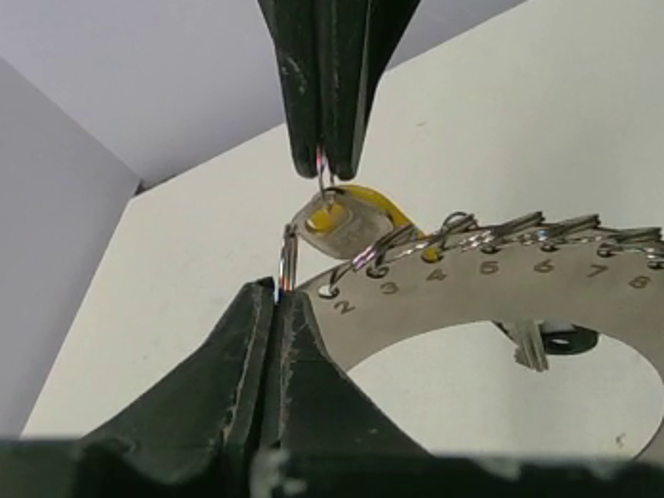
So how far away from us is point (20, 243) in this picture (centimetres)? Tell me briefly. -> The camera is separated from point (20, 243) by 81.5 cm.
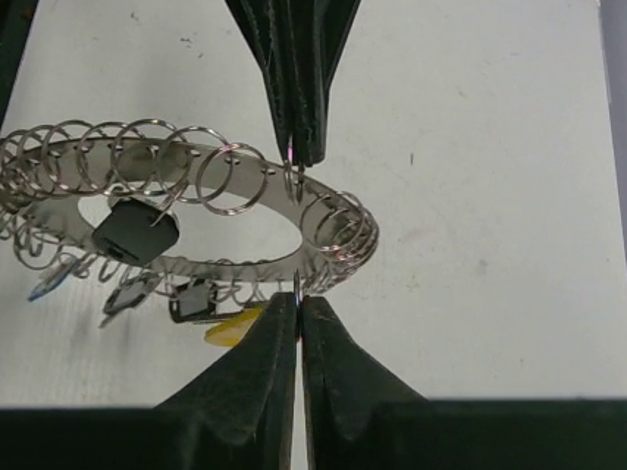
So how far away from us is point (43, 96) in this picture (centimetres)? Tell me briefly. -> The camera is separated from point (43, 96) by 39.1 cm.
